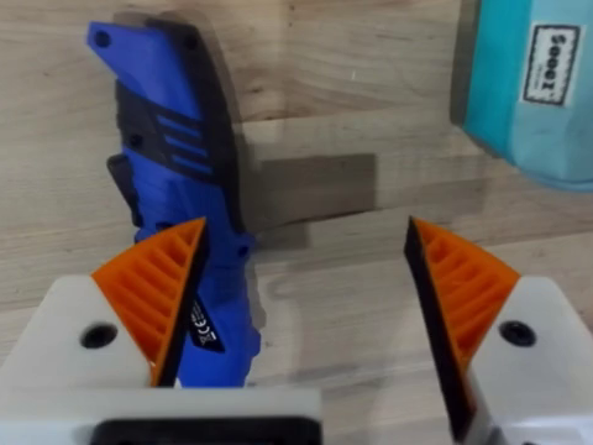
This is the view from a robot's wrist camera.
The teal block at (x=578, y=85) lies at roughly 7.0 inches from the camera.
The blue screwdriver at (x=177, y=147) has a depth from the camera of 7.4 inches.
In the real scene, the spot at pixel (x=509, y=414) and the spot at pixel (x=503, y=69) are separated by 6.0 inches, point to point.
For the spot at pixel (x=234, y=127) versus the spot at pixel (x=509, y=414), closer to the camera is the spot at pixel (x=509, y=414).
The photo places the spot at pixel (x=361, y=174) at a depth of 9.7 inches.
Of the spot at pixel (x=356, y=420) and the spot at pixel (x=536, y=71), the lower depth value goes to the spot at pixel (x=536, y=71).
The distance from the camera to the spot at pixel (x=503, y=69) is 7.7 inches.
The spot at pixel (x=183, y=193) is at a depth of 7.6 inches.
